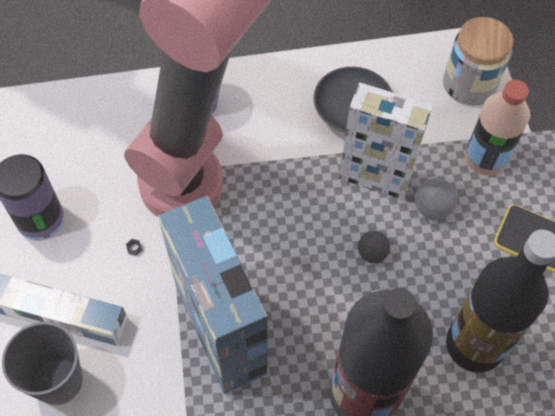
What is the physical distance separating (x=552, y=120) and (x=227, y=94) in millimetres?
1106

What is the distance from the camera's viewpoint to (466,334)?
98.9 cm

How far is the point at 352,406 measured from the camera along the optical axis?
3.144 ft

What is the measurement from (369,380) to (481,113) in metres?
0.43

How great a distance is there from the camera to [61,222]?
1.14m

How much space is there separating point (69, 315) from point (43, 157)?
26.5 cm

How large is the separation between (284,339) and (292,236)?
0.15m

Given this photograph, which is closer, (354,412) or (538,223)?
(354,412)

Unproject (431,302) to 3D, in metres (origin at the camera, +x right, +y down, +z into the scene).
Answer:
(0.201, 0.124, 1.103)

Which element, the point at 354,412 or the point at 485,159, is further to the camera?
the point at 485,159

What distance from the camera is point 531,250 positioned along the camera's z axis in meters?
0.81

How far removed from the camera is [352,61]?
4.208ft

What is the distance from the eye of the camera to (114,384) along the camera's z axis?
104.9 centimetres

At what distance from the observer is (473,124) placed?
4.043 ft

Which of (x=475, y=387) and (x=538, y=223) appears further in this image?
(x=538, y=223)

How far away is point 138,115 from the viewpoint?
4.045 ft

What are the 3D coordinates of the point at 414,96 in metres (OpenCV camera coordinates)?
(0.204, -0.165, 1.254)
